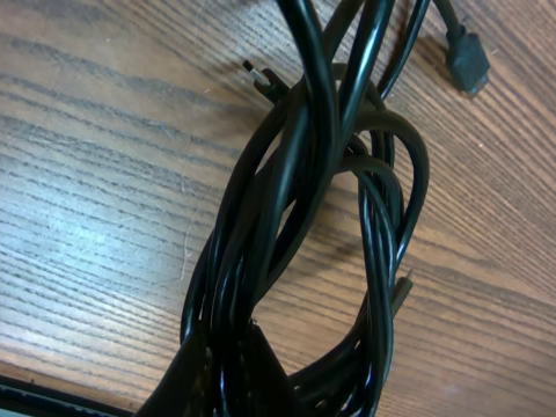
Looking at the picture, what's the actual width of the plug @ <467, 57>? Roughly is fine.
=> 0.02 metres
